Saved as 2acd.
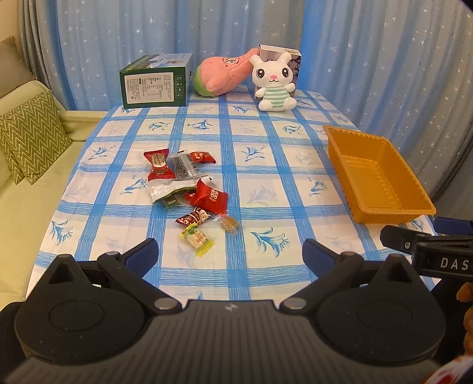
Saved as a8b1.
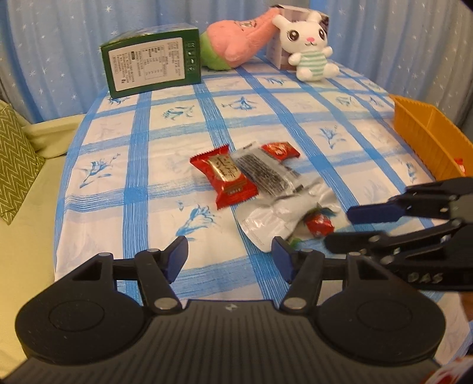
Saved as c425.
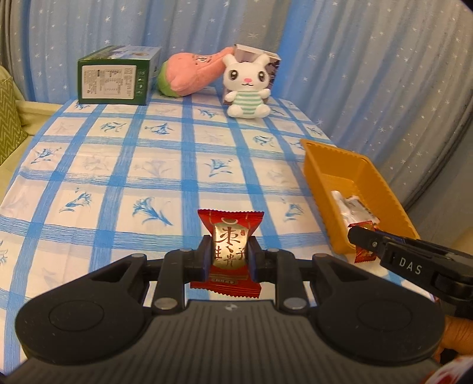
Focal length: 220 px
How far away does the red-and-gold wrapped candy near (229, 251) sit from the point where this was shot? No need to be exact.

0.14 metres

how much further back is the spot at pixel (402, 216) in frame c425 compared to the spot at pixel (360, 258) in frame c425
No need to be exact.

0.16 metres

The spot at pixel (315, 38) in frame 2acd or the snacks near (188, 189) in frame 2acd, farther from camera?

the spot at pixel (315, 38) in frame 2acd

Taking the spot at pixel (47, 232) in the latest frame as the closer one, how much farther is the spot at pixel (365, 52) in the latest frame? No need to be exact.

0.43 metres

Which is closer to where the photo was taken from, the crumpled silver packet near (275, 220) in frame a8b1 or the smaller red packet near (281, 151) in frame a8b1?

the crumpled silver packet

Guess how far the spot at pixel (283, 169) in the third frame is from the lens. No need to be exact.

0.47 metres

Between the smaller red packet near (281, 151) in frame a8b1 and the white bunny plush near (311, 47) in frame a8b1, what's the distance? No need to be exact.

0.34 metres

